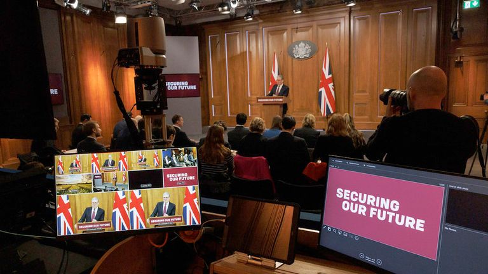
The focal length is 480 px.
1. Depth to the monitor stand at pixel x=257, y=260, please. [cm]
156.9
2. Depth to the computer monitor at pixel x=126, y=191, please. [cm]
170.4
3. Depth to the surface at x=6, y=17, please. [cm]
152.7
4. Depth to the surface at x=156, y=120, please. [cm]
202.3
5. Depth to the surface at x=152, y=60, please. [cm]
185.5
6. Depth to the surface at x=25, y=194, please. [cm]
183.2
